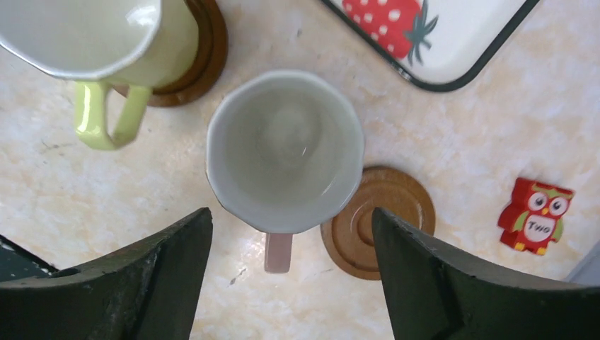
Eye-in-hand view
[INFO] end effector lateral offset to the handle located at column 278, row 244: 0.9 centimeters to the left
[INFO] sideways alignment to the red owl block located at column 530, row 219: 22.6 centimeters to the right
[INFO] the strawberry tray located at column 438, row 38 depth along approach from fingertips: 18.2 centimeters
[INFO] fingertip-to-strawberry tray located at column 438, row 38 lateral offset: 12.7 centimeters to the right
[INFO] the red owl block located at column 530, row 219 depth along approach from fingertips: 7.2 centimeters
